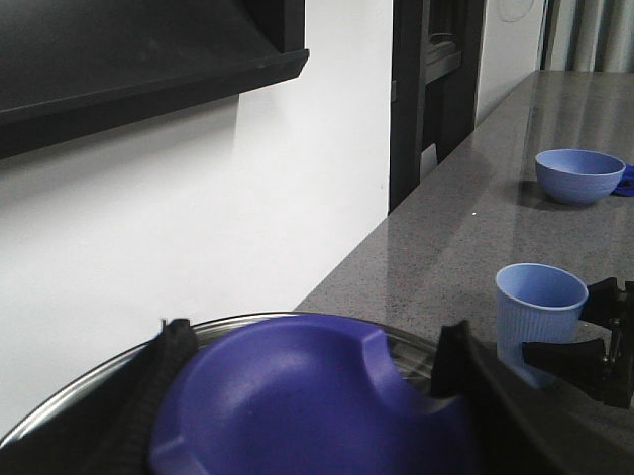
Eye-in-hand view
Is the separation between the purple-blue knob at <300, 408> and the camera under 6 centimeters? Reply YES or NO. NO
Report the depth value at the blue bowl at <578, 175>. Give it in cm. Approximately 82.0 centimeters.
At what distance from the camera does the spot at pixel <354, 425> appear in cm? It's roughly 10.0 centimeters from the lens.
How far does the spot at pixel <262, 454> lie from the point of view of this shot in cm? It's 9.4 centimeters away.
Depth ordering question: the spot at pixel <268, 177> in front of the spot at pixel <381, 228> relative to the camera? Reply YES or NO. YES
